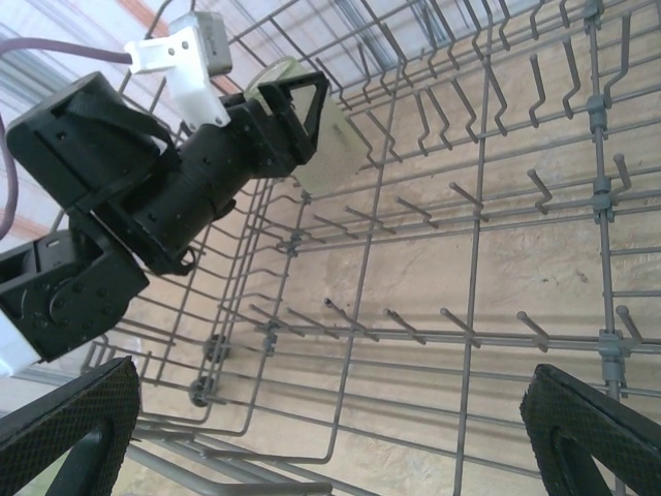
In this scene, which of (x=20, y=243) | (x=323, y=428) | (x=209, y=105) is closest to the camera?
(x=209, y=105)

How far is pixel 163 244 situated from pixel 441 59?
0.414m

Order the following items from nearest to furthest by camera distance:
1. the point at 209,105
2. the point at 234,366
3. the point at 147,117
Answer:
the point at 147,117, the point at 209,105, the point at 234,366

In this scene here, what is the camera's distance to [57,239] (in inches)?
10.91

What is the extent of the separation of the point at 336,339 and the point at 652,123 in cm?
32.9

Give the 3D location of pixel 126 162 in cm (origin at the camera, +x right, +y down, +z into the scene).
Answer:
(-12.8, -5.3, 25.7)

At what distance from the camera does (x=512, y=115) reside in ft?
1.319

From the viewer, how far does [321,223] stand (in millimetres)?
512

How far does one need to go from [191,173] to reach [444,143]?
0.879ft

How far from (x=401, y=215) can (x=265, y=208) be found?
24.2cm

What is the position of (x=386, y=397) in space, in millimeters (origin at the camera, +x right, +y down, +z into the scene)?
(52, 134, 359)

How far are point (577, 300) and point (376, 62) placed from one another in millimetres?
451

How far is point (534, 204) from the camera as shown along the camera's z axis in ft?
1.140

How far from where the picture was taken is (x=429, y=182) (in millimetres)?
432

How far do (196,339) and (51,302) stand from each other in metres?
0.347

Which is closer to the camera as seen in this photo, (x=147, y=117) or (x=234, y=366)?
(x=147, y=117)

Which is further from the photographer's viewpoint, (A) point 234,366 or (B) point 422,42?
(B) point 422,42

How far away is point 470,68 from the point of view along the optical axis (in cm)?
46.6

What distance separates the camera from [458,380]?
32.7cm

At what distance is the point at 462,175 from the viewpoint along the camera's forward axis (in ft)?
1.342

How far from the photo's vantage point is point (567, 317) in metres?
0.296

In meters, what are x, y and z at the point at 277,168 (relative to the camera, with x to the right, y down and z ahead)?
(-0.040, -0.061, 0.324)

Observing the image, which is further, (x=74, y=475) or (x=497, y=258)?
(x=497, y=258)
